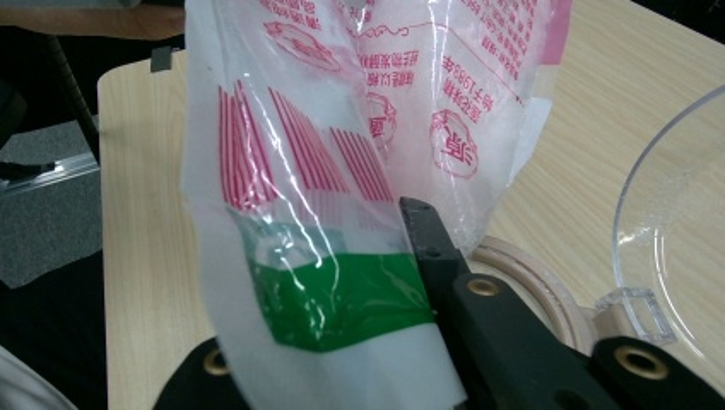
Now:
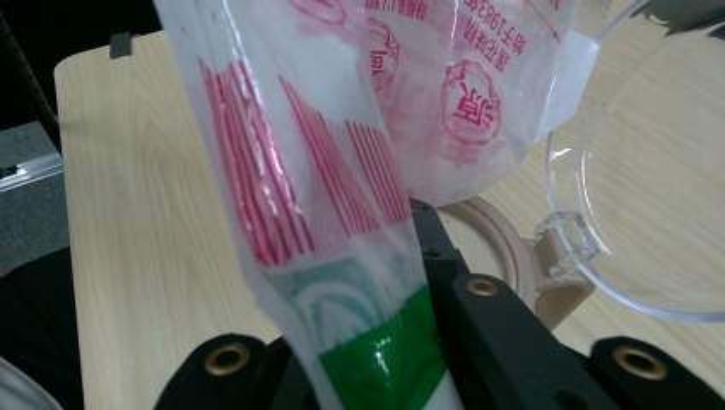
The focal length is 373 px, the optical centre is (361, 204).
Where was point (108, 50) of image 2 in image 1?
[149, 64]
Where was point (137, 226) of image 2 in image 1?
[168, 245]
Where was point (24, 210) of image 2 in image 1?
[59, 206]
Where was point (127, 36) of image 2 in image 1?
[168, 50]
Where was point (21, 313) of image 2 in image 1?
[51, 320]
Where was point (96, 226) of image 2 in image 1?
[128, 243]
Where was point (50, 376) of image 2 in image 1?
[73, 387]
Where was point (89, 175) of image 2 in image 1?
[124, 189]
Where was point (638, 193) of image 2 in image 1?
[693, 243]
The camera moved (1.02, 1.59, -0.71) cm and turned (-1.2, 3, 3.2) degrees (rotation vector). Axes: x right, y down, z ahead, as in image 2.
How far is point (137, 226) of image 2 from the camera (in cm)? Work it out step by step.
Match in image 1: (168, 245)
Lens distortion: small
With the camera's turn undone = (168, 245) rotated by (1.2, -3, -3.2) degrees = (146, 250)
Shift in y = 250 - 226 = 24 px
Pixels from centre = 250 - 204 = 46 px
Depth = (focal length * move down - pixels from centre * move ahead) / shift = (373 * 1.59 - 46 * (-0.71)) / 24 = (593.07 - (-32.66)) / 24 = 625.73 / 24 = 26.1 cm
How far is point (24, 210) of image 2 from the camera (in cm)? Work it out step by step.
Match in image 1: (59, 206)
Lens distortion: small
With the camera's turn undone = (59, 206) rotated by (1.2, -3, -3.2) degrees = (26, 216)
Shift in y = 216 - 210 = 6 px, too small to triangulate
Depth ≈ 106.6 cm
